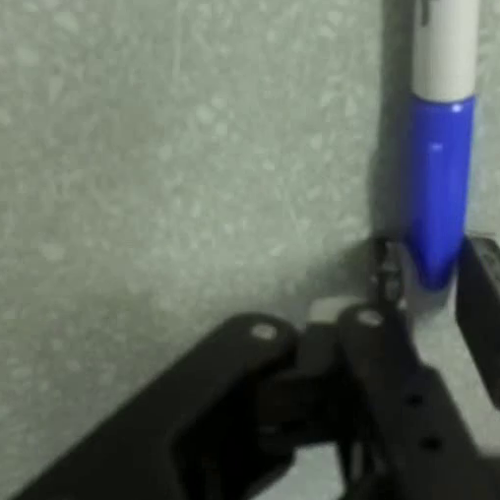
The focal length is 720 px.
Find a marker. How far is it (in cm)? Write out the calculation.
Pixel: (436, 97)
Endpoints: (414, 63), (476, 64)
Apparent size = sqrt((476 - 414)^2 + (64 - 63)^2) = 62 px
True size ≈ 1.2 cm
Depth = focal length * true size / apparent size = 720 * 1.2 / 62 = 13.9 cm
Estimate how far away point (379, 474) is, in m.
0.087
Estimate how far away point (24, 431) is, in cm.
17.5
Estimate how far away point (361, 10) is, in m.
0.137
